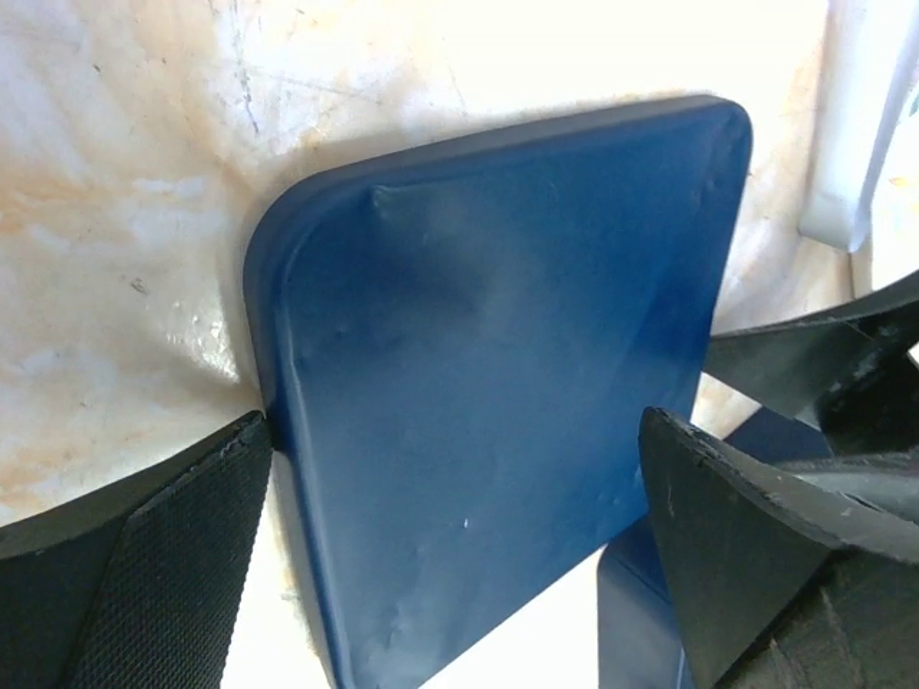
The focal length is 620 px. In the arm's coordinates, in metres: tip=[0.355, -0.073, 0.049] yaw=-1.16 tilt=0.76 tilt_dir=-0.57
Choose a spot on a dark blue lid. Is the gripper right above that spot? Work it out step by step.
Dark blue lid: pixel (484, 272)
Spot straight below the gripper: (412, 392)
Error right in the picture ≈ 0.024 m
Error up in the picture ≈ 0.029 m
Picture right, in the arm's axes = (cos(yaw), sin(yaw)) = (cos(-1.16), sin(-1.16)) = (0.399, -0.917)
Picture up, in the arm's axes = (-sin(yaw), cos(yaw)) = (0.917, 0.399)
Move = error right × picture right + error up × picture up = 0.024 × (0.399, -0.917) + 0.029 × (0.917, 0.399) = (0.036, -0.010) m
Goal = tip + move = (0.355, -0.073) + (0.036, -0.010) = (0.391, -0.083) m
Distance to move = √(0.036² + (-0.010)²) = 0.037 m
Lined up (within 0.02 m)? 0.037 ≥ 0.02, so no
